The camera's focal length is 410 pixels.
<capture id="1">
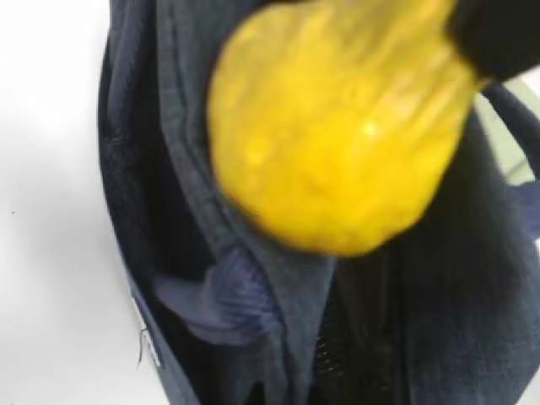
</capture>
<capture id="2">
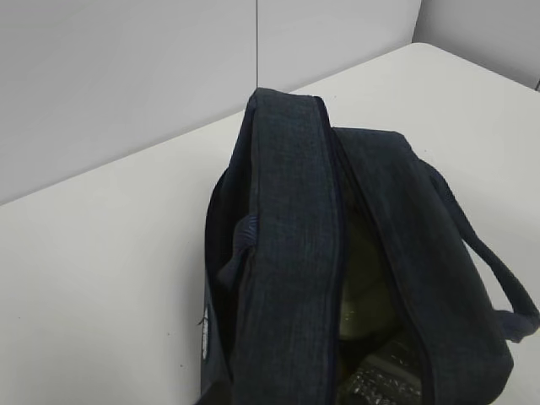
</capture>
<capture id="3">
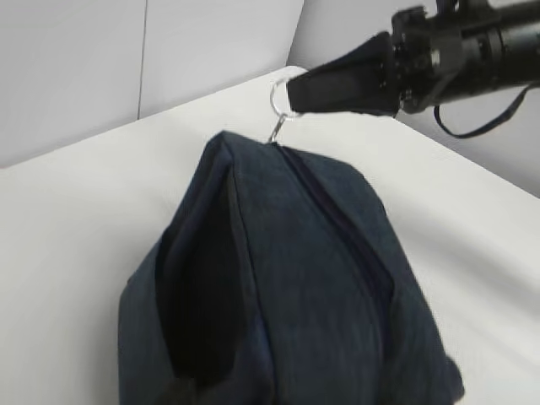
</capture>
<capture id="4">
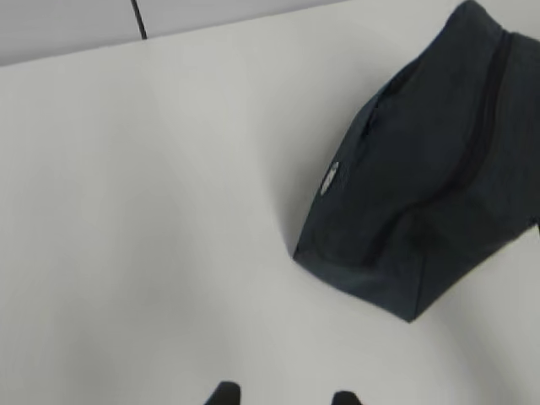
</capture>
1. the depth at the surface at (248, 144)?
458 millimetres
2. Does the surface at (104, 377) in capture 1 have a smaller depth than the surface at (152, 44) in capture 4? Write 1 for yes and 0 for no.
1
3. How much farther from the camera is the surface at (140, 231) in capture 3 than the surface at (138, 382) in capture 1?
132 millimetres
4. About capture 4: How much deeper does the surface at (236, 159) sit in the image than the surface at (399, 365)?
80 millimetres
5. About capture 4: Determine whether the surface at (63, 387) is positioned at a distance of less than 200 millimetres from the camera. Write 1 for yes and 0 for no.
0
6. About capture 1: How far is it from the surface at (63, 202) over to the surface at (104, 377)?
123 millimetres
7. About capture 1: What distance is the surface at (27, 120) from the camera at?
302 millimetres
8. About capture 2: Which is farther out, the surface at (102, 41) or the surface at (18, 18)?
the surface at (102, 41)
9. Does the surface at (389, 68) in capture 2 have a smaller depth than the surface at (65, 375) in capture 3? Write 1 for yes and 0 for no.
0
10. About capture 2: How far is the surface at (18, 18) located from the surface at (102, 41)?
76 millimetres
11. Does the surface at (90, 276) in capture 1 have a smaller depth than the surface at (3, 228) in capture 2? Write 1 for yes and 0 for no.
1
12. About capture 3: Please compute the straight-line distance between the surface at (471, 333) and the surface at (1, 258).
460 millimetres
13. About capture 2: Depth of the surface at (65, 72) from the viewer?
416 millimetres
